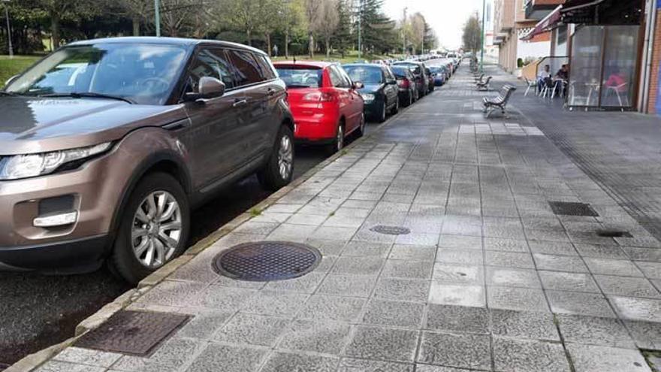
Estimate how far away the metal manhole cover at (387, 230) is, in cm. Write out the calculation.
Opposite edges: (370, 229), (410, 231)
True size ≈ 37.2 cm
Size in the image = √((410 − 370)² + (231 − 229)²) = 40 px
Focal length ≈ 590 px
Distance from the camera = focal length × true size ÷ size in the image = 590 × 37.2 ÷ 40 = 548.7 cm
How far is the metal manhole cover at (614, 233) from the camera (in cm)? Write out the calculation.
Opposite edges: (596, 233), (632, 235)
True size ≈ 32.9 cm
Size in the image = √((632 − 596)² + (235 − 233)²) = 36 px
Distance from the camera = focal length × true size ÷ size in the image = 590 × 32.9 ÷ 36 = 539.2 cm
